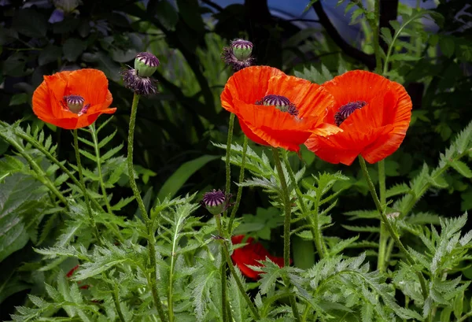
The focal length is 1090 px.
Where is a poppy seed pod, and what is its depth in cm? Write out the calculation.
Pixel: (238, 54)
Opposite edges: (225, 62), (252, 45)
Span in the image = √((252 − 225)² + (62 − 45)²) = 32 px
True span ≈ 3.3 cm
Depth = focal length × true span ÷ span in the image = 1090 × 3.3 ÷ 32 = 112.4 cm
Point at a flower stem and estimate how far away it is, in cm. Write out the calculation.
Pixel: (389, 224)
Opposite edges: (359, 157), (426, 297)
Span in the image = √((426 − 359)² + (297 − 157)²) = 155 px
True span ≈ 15.9 cm
Depth = focal length × true span ÷ span in the image = 1090 × 15.9 ÷ 155 = 111.8 cm
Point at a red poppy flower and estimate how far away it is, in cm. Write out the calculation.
Pixel: (276, 107)
Opposite edges: (224, 88), (337, 127)
Span in the image = √((337 − 224)² + (127 − 88)²) = 120 px
True span ≈ 11.6 cm
Depth = focal length × true span ÷ span in the image = 1090 × 11.6 ÷ 120 = 105.4 cm
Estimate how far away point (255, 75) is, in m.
1.094
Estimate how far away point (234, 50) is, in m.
1.119
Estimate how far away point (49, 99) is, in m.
1.207
